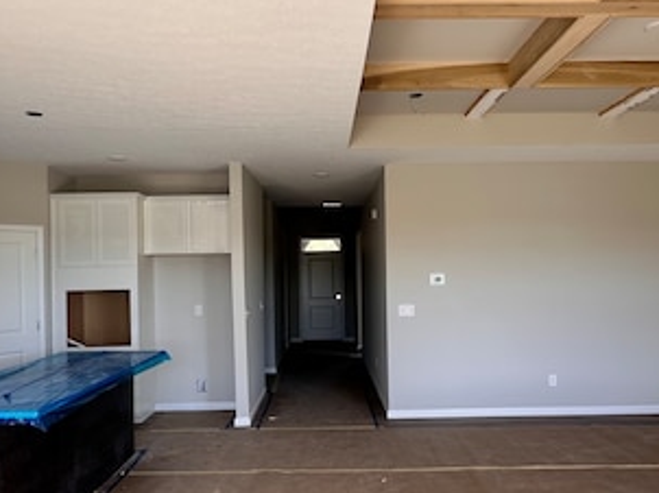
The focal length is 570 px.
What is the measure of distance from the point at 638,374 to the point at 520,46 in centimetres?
384

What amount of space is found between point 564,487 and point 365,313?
534 cm

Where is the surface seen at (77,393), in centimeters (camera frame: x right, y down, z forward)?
(-135, 80, 304)

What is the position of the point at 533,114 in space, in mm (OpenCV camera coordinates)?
(1741, -1113, 4949)

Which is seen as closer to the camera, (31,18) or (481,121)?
(31,18)

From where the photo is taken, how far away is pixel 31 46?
105 inches

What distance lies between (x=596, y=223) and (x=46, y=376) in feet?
16.8

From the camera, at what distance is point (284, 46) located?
8.77 feet

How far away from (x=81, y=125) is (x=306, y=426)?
335cm

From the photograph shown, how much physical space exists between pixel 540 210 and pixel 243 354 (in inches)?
130

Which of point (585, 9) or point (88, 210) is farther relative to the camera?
point (88, 210)

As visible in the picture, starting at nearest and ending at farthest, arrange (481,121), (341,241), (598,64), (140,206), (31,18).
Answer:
(31,18), (598,64), (481,121), (140,206), (341,241)

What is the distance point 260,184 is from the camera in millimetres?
6942

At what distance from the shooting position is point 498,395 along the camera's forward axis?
575 centimetres

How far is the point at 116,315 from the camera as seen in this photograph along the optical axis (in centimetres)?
633

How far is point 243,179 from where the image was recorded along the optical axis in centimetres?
571

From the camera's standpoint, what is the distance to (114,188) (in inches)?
248

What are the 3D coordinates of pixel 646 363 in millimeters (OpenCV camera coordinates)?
(3208, 1193, 5750)

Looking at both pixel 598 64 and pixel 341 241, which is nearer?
pixel 598 64

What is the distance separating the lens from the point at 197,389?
629 cm

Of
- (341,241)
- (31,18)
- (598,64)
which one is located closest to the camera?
(31,18)

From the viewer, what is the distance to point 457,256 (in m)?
5.78

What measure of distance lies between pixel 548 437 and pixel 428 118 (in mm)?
2977
